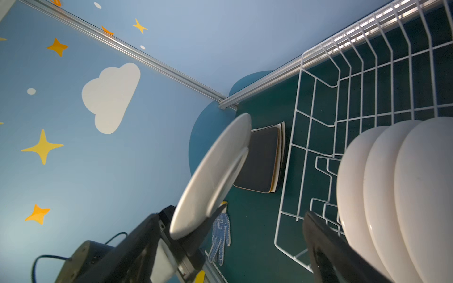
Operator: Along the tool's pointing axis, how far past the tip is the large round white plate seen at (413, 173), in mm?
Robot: 57
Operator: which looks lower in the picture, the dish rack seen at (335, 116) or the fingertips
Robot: The fingertips.
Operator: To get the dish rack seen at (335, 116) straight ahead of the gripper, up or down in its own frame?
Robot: down
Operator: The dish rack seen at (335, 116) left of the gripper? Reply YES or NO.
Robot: NO.
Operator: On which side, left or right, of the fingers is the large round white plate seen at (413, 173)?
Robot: right
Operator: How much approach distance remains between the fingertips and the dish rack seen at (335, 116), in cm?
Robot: 31.3
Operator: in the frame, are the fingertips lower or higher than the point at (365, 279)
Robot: Higher.
